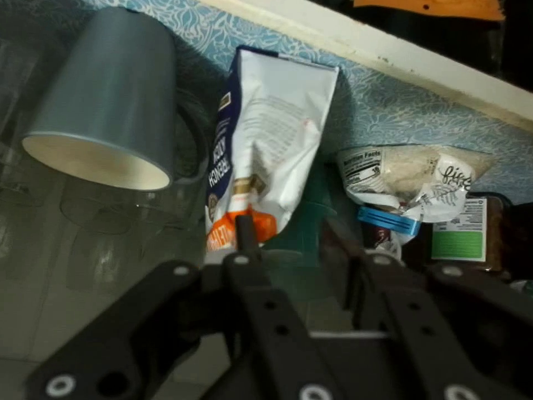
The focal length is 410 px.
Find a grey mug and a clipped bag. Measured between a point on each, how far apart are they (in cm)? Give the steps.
Grey mug: pixel (107, 100), depth: about 23.6 cm
Clipped bag: pixel (408, 172), depth: about 35.8 cm
Difference across the image: about 23.6 cm
Depth difference = 35.8 - 23.6 = 12.2 cm
Distance = sqrt(difference across the image^2 + depth difference^2) = sqrt(23.6^2 + 12.2^2) = 26.6 cm
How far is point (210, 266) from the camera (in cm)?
13.2
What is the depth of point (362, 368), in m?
0.086
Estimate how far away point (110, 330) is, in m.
0.095
